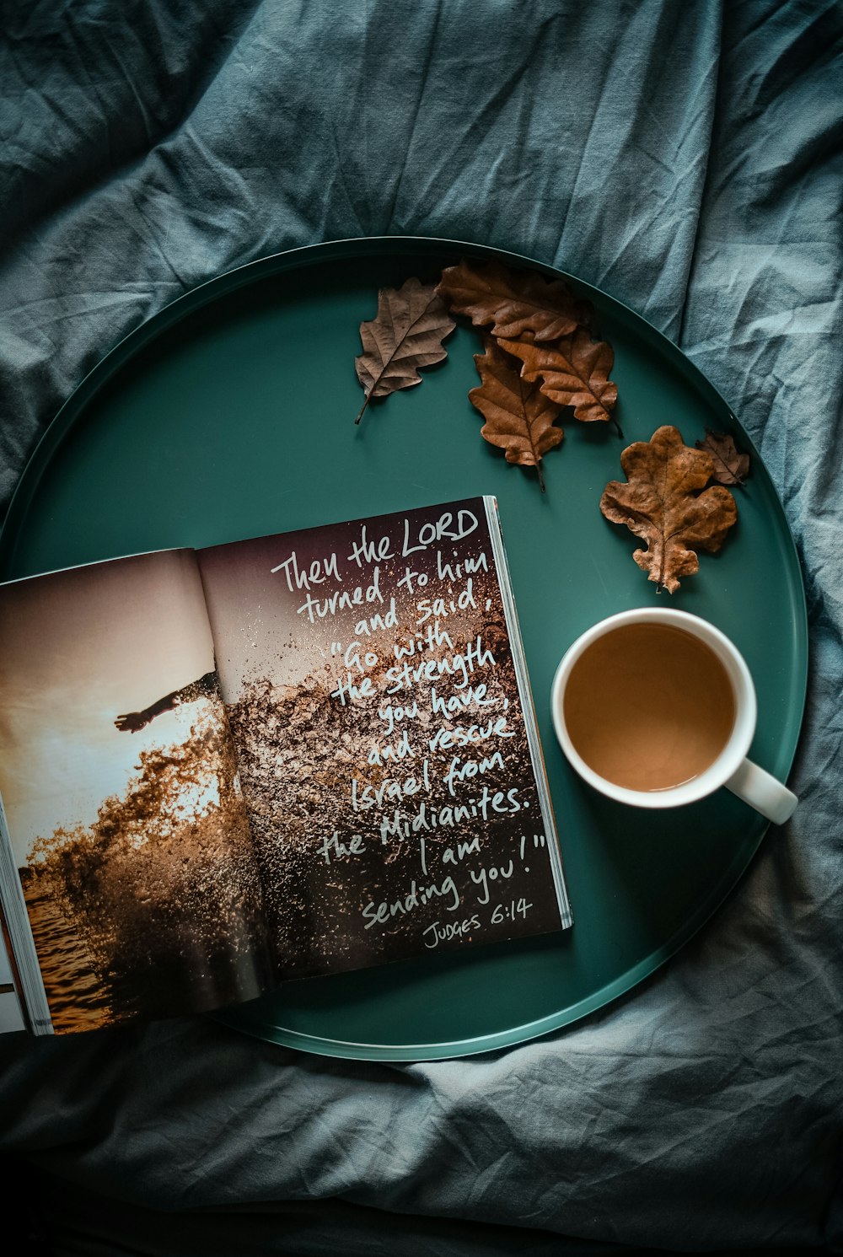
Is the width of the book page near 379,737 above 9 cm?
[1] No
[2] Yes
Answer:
[2] Yes
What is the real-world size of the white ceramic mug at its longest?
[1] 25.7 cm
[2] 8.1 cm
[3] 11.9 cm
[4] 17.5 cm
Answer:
[3] 11.9 cm
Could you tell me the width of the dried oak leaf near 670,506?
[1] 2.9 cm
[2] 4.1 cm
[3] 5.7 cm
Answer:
[3] 5.7 cm
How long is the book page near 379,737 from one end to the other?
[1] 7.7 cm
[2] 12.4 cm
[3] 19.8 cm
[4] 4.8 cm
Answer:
[3] 19.8 cm
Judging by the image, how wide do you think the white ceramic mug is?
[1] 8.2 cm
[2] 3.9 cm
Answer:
[1] 8.2 cm
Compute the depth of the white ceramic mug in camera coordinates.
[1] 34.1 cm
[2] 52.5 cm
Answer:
[2] 52.5 cm
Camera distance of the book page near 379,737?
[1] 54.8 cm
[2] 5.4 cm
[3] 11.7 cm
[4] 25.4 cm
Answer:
[1] 54.8 cm
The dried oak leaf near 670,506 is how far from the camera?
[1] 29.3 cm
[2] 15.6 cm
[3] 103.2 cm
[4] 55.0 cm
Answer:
[4] 55.0 cm
